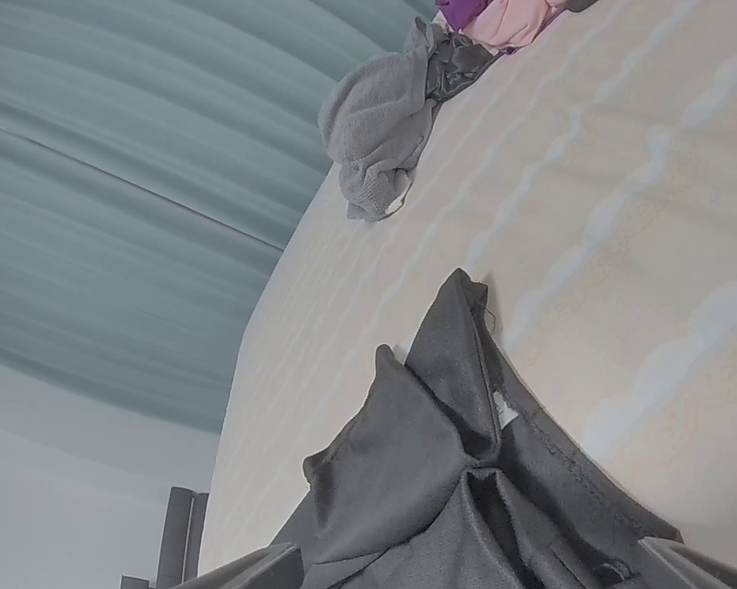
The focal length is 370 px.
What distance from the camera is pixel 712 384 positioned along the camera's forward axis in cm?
7.9

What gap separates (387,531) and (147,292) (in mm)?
2126

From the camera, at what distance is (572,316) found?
0.476 ft

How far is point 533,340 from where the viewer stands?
0.160m

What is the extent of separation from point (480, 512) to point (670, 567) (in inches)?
3.08

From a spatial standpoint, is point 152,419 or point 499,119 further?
point 152,419

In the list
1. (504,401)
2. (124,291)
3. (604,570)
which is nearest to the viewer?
(604,570)

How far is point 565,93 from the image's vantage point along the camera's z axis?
226mm

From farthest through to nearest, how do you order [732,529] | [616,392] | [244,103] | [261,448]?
[244,103] → [261,448] → [616,392] → [732,529]

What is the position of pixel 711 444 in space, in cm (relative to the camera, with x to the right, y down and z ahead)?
(10.0, 4.1, 7.2)

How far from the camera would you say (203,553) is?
0.850 meters

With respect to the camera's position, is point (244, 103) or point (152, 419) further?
point (152, 419)

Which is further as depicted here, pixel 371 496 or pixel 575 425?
pixel 371 496

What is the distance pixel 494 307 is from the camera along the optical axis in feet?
0.647

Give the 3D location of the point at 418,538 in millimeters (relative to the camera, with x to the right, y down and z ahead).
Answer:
(19, 114, 149)

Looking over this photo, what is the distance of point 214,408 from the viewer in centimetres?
244.9

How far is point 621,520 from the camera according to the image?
0.272ft

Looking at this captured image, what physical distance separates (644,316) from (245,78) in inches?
66.52

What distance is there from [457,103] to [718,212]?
37.5cm

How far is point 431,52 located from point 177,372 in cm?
231.9

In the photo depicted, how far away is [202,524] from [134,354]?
112.0cm

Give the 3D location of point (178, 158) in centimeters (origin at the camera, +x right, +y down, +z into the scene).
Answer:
(-84.2, -60.7, 157.5)

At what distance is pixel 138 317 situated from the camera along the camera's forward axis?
198.5 centimetres
